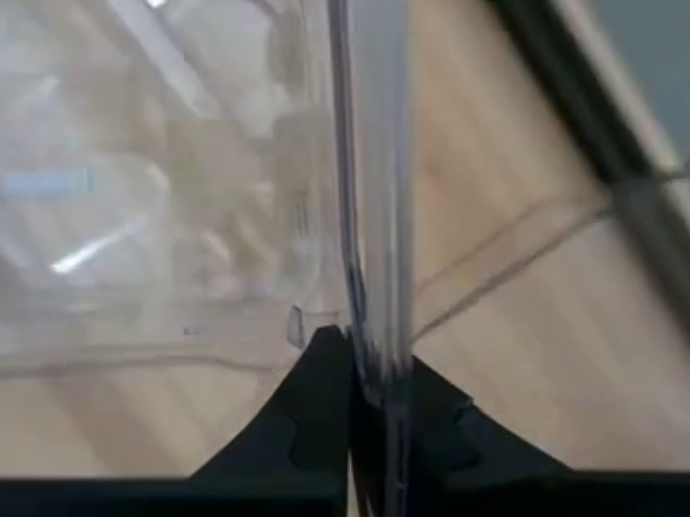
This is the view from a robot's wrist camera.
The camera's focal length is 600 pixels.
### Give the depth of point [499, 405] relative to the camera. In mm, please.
around 311 millimeters

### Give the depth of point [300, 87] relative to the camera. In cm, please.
around 28.1 centimeters

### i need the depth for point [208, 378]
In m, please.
around 0.290 meters

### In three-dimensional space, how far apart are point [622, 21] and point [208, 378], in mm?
around 278 millimeters

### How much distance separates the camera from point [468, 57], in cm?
around 30.5 centimeters

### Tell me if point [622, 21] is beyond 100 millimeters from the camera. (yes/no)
yes

